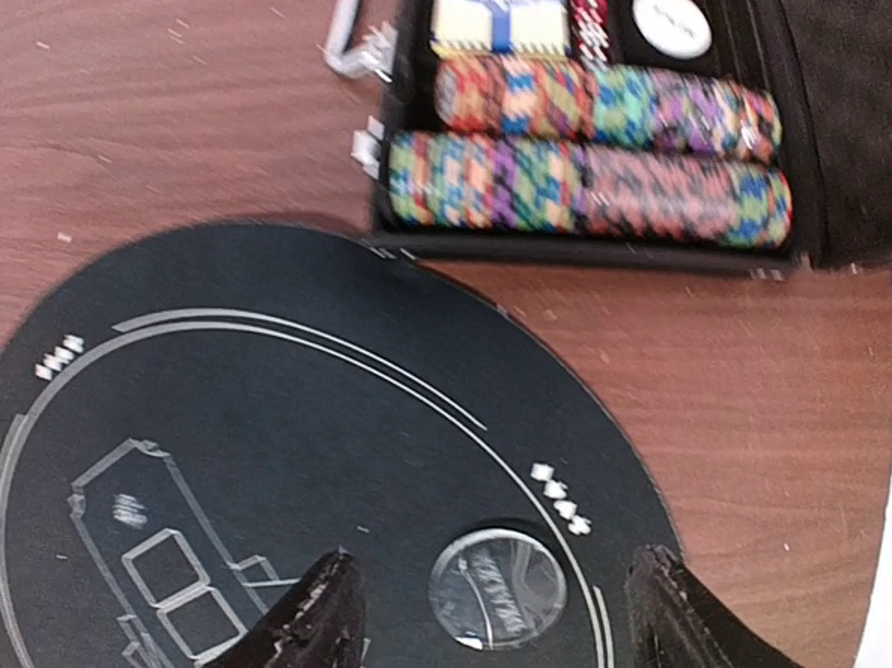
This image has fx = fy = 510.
Depth-wise, along the approach, the case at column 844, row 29 lies in front of the fingers by 17.5 centimeters.
To center on the case, the arm must translate right.
Aligning the fingers with the case, as seen in the wrist camera, takes a vertical move of 14.1 centimeters up.
